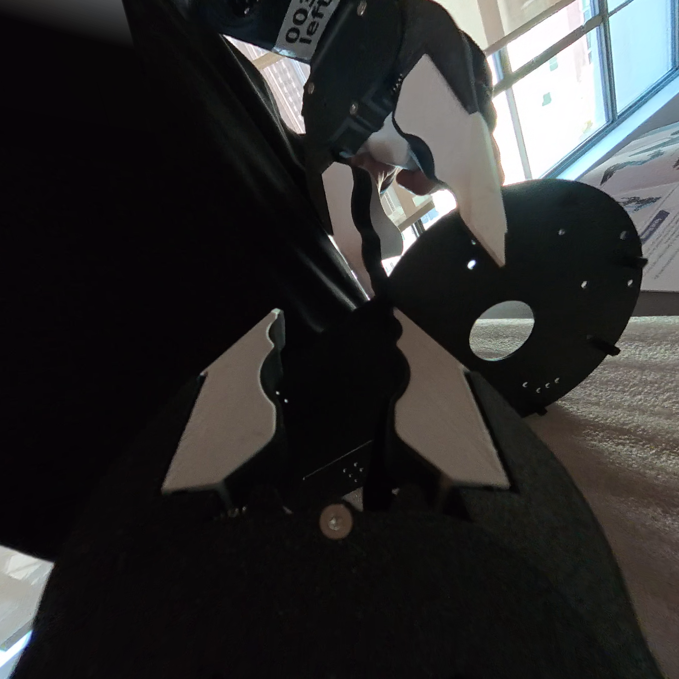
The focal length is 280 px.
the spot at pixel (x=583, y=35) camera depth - 2372 millimeters
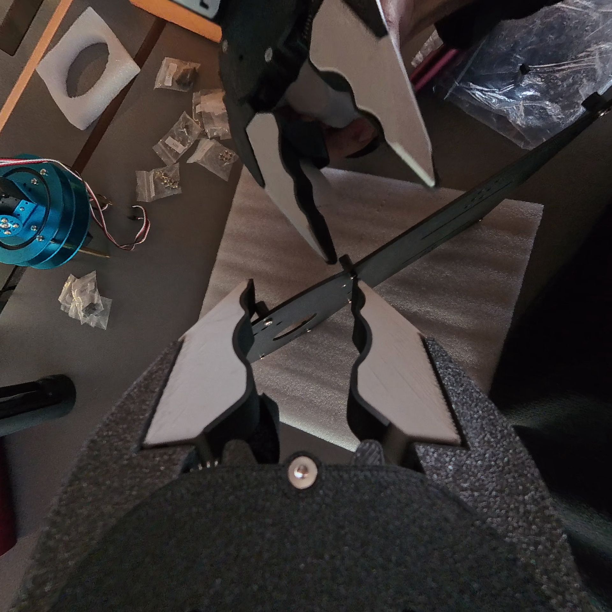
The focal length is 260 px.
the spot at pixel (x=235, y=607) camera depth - 37 millimeters
